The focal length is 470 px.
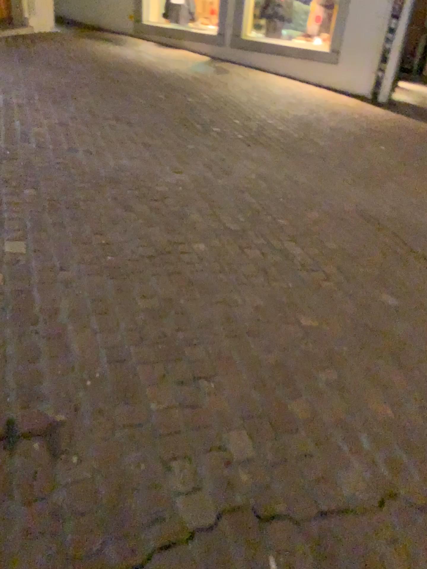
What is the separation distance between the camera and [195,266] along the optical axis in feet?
8.08

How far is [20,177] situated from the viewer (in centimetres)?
293

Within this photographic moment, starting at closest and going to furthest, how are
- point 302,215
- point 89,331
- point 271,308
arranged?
point 89,331
point 271,308
point 302,215

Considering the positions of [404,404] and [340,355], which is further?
[340,355]

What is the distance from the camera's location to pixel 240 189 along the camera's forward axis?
3557 mm

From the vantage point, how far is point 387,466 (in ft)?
5.32

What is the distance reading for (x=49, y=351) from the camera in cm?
173

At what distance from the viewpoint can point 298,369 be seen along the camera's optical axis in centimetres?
196

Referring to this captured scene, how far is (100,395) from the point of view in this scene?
1.61 meters

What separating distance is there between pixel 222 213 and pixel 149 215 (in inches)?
20.6

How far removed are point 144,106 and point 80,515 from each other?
177 inches

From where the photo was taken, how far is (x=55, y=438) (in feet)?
4.69

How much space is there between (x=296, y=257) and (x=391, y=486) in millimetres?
1482

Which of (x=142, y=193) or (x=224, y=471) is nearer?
(x=224, y=471)

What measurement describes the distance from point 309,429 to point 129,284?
1035 millimetres

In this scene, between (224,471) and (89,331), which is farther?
(89,331)

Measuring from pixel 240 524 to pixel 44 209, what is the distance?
2008 millimetres

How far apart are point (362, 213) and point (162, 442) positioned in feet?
9.08

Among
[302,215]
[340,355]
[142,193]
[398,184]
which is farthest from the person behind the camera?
[398,184]

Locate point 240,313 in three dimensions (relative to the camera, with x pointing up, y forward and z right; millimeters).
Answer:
(-165, 2201, 130)

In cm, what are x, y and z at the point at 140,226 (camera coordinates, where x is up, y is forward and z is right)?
(30, 270, -42)

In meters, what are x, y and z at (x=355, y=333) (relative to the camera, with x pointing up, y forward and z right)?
(-0.27, 2.26, 0.69)

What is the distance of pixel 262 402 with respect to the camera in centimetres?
175
